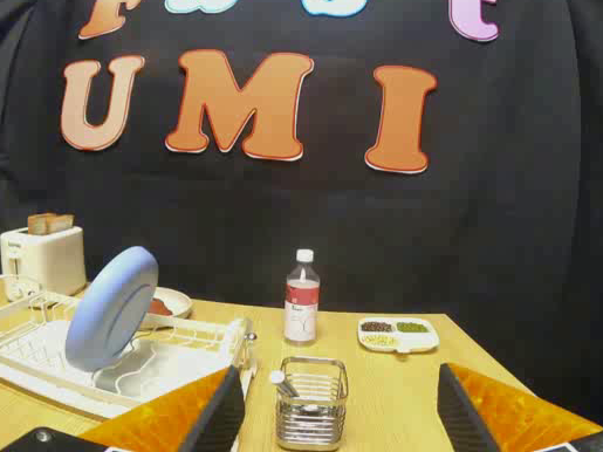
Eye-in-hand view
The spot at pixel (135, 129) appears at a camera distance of 916 millimetres.
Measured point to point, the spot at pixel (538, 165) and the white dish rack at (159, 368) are 945 millimetres apart.
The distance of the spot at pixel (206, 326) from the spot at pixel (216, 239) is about 417 millimetres.
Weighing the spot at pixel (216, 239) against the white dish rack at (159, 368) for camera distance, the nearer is the white dish rack at (159, 368).
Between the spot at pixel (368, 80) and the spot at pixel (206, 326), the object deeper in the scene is the spot at pixel (368, 80).
